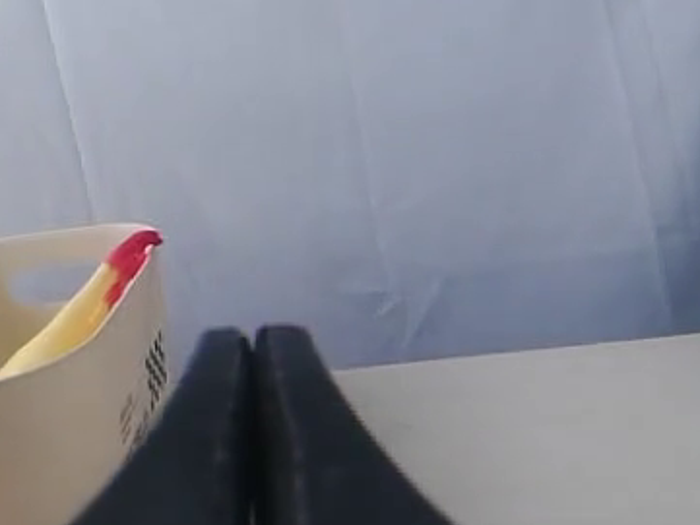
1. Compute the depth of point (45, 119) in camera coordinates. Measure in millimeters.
826 millimeters
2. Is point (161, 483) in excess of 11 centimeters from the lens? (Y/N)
N
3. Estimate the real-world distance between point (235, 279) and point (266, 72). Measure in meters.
0.191 meters
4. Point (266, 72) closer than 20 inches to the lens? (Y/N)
N
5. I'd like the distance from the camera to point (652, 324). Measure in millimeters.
851 millimeters
